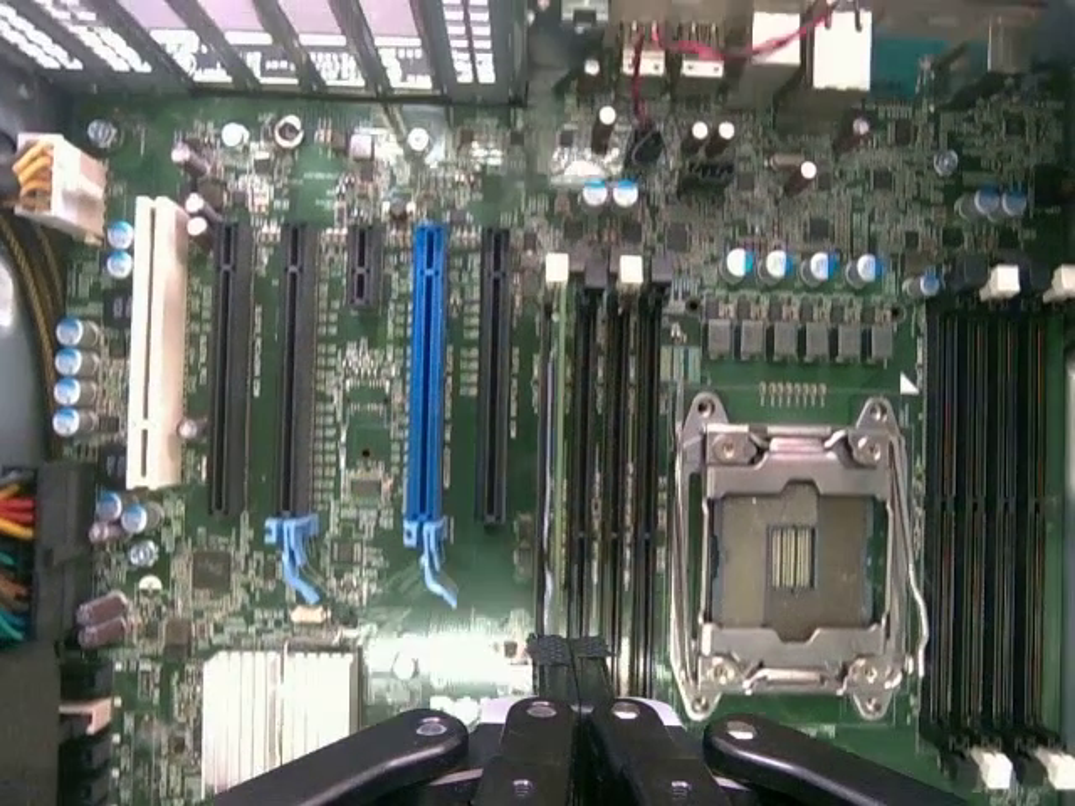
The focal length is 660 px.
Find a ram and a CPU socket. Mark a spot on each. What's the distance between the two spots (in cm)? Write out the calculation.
Ram: at (548, 442), depth ≈ 21.0 cm
CPU socket: at (793, 544), depth ≈ 21.0 cm
Gap in the image plane ≈ 8.5 cm
Depth gap = 21.0 - 21.0 = 0.0 cm
Straight-line distance = √(gap in the image plane² + depth gap²) = √(8.5² + 0.0²) = 8.5 cm
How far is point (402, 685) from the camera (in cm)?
20.8
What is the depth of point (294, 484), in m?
0.204
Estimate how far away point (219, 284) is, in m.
0.201
